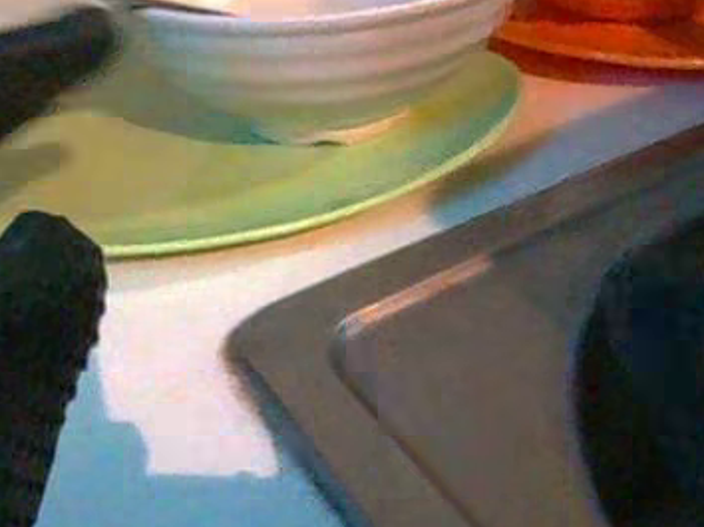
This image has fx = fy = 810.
The camera is separated from the spot at column 565, row 106 by 31.3 centimeters.
Given the spot at column 114, row 480 and the spot at column 20, row 223, the farther one from the lens is the spot at column 114, row 480.
The distance between the camera and the spot at column 512, row 170 comes out to 27.7 centimeters.
Seen from the camera, the spot at column 529, row 269 lies at a depth of 22.9 centimeters.
Between the spot at column 313, row 420 and the spot at column 533, row 289, the one that comes first in depth is the spot at column 313, row 420.
The spot at column 533, row 289 and the spot at column 565, row 106 sit about 11.9 centimeters from each other.
Straight-line distance, the spot at column 313, row 420 to the spot at column 20, row 223: 10.8 centimeters.
